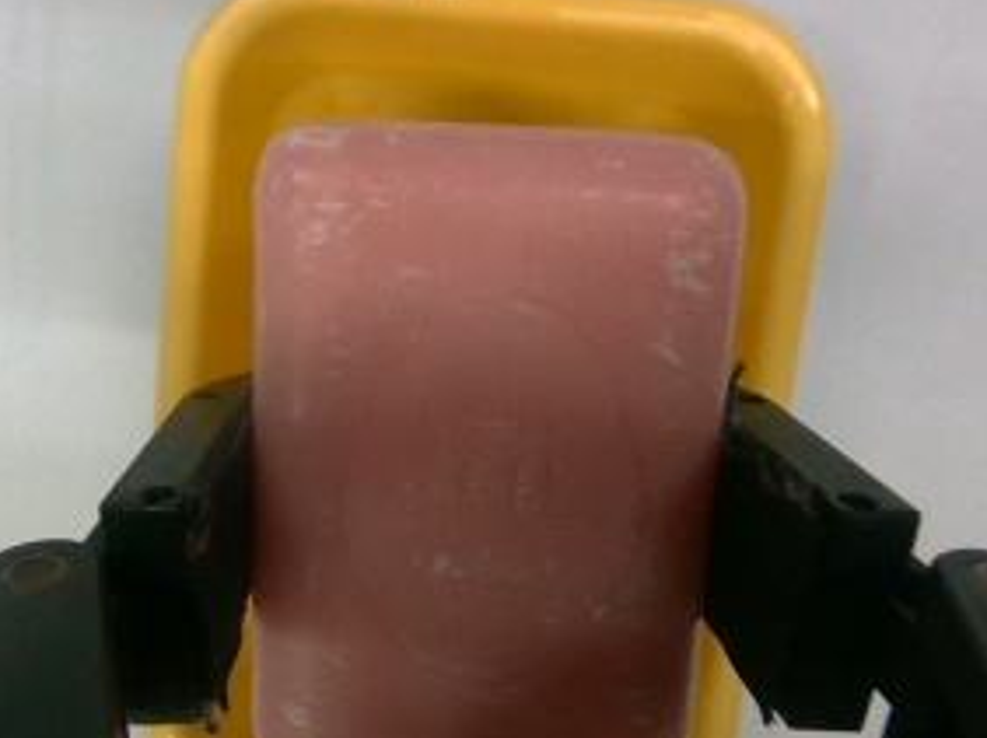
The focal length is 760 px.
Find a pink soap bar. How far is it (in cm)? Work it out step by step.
Location: (498, 264)
Endpoints: (258, 451), (713, 467)
Apparent size = √((713 − 258)² + (467 − 451)²) = 455 px
Physical size ≈ 4.5 cm
Distance = focal length × physical size / apparent size = 760 × 4.5 / 455 = 7.5 cm
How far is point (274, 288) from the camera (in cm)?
7.2
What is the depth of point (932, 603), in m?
0.062
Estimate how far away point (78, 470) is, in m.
0.153
